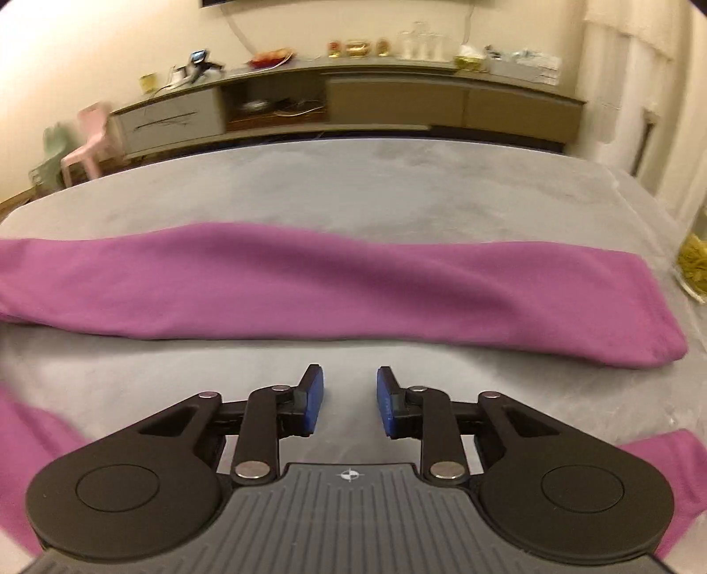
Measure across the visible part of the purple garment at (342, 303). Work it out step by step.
Actual size ≈ 6.2 cm
Edge pixels: (340, 339), (346, 238)
Apparent size = √((346 - 340)² + (339 - 238)²) = 101 px
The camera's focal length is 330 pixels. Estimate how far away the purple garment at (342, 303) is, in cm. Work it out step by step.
Distance from the camera = focal length · actual size / apparent size = 330 · 6.2 / 101 = 20.3 cm
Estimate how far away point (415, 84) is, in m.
1.080
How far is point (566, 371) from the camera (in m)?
0.160
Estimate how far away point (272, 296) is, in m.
0.198
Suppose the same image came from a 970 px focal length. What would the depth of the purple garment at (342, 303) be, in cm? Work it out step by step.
Distance from the camera = focal length · actual size / apparent size = 970 · 6.2 / 101 = 59.5 cm
